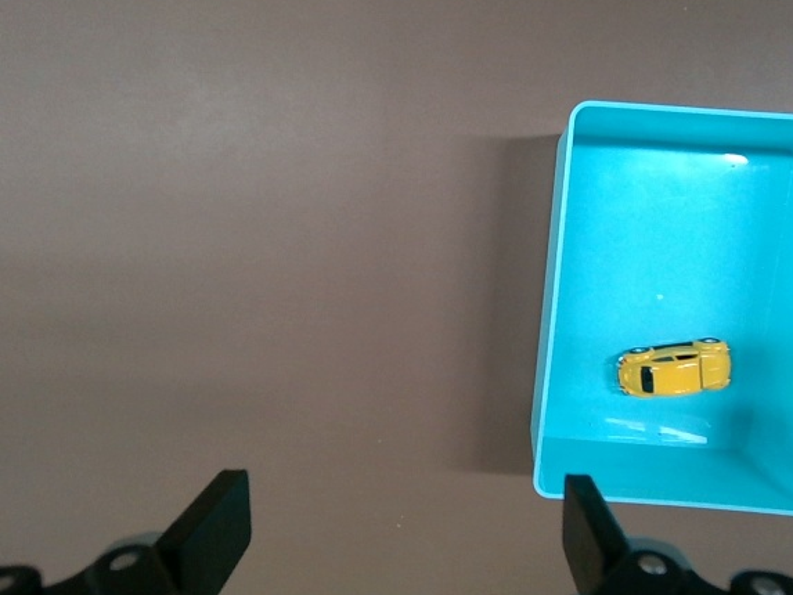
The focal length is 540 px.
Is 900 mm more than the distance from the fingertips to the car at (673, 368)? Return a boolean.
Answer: True
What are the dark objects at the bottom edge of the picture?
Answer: black gripper fingers
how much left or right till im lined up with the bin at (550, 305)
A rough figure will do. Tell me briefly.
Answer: Around 99 mm to the right.
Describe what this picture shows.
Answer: A yellow toy car sits in a blue plastic bin on a plain brownish-grey surface, with two black gripper fingers visible at the bottom edge.
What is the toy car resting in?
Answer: a blue bin
